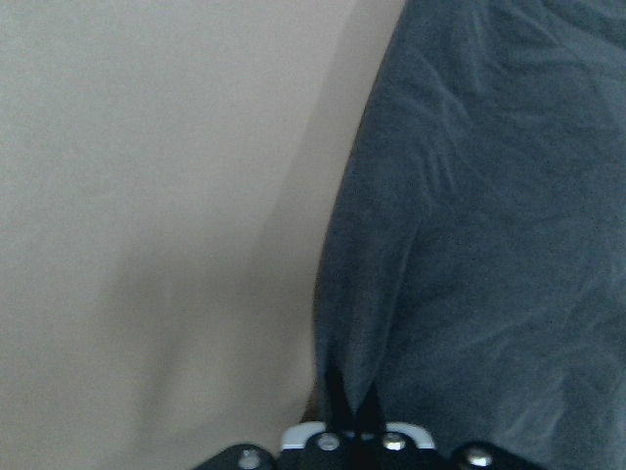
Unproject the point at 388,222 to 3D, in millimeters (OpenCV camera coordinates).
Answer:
(28, -5, 167)

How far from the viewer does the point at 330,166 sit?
161mm

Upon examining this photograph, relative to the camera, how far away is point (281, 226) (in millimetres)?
154

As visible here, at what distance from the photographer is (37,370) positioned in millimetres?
124

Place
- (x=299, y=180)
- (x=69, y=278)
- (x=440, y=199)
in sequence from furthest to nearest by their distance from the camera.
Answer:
(x=440, y=199) > (x=299, y=180) > (x=69, y=278)

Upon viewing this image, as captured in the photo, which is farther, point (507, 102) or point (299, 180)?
point (507, 102)

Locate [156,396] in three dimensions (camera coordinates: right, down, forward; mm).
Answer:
(-48, 48, 138)

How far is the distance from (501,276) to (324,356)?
8.5 centimetres

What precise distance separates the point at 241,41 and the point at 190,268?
0.243 ft

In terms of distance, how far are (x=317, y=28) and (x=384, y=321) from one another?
0.106 meters

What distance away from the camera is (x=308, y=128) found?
0.516ft

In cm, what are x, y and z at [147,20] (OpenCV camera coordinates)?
(-4.9, -6.4, 13.3)

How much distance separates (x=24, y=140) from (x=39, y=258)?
3.1cm

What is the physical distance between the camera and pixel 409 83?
173mm

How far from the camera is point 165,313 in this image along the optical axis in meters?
0.138

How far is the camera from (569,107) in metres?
0.202

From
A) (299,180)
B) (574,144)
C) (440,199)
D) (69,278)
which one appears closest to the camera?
(69,278)

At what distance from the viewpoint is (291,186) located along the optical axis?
155 mm

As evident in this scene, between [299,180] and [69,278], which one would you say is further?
[299,180]

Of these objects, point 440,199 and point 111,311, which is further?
point 440,199

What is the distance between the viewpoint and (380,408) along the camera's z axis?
0.432 ft

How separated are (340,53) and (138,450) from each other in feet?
0.481

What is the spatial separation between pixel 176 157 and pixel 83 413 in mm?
79
